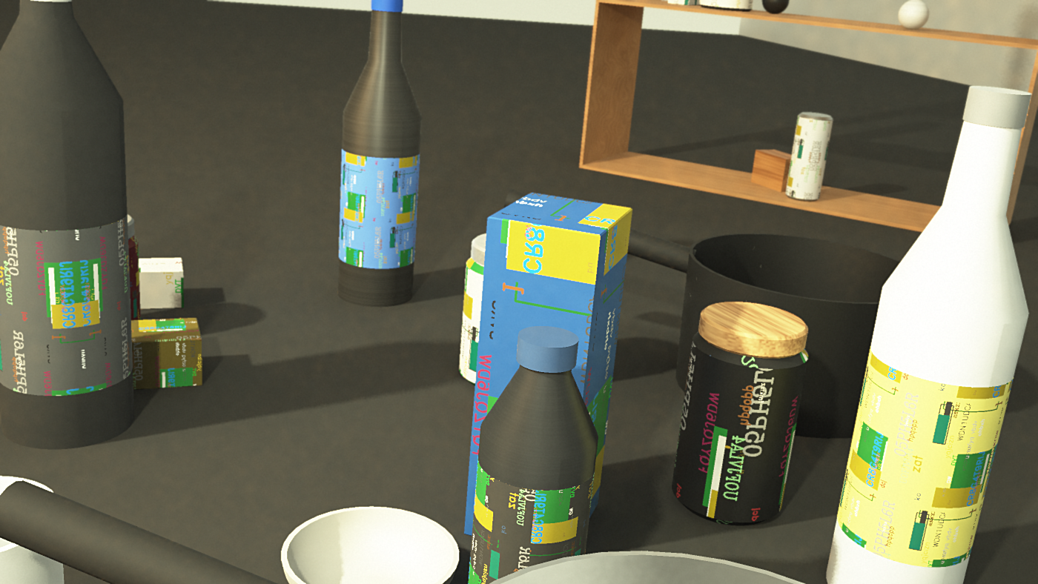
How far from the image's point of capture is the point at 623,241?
25.18 inches

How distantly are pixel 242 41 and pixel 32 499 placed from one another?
10.136 feet

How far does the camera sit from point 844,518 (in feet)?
2.05

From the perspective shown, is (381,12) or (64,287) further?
(381,12)

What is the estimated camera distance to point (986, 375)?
0.56 meters

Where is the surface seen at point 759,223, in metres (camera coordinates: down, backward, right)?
(-0.099, -1.529, 0.347)

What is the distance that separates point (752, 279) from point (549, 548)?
0.54 metres

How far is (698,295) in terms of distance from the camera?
2.875 ft

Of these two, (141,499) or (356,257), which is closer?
(141,499)

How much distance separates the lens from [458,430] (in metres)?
0.80

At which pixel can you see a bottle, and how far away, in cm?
[939, 372], 56.1 cm

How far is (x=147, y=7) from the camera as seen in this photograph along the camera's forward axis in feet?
13.76

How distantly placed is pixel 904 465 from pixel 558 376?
0.21m

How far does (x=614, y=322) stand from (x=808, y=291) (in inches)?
15.96

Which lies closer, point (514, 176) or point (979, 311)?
point (979, 311)

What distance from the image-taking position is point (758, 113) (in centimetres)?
266.3

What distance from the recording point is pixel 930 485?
57.9 centimetres

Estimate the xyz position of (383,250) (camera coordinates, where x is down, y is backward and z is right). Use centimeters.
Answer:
(-4.0, -103.6, -13.2)
